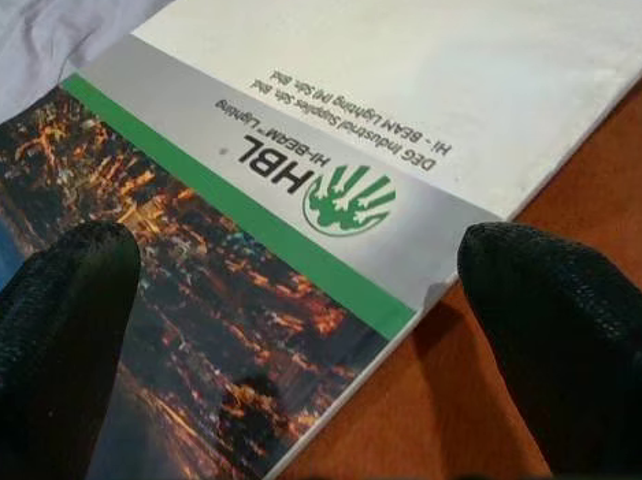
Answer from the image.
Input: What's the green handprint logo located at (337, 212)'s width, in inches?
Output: 1.0 in.
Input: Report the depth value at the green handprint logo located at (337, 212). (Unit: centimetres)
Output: 15.6 cm.
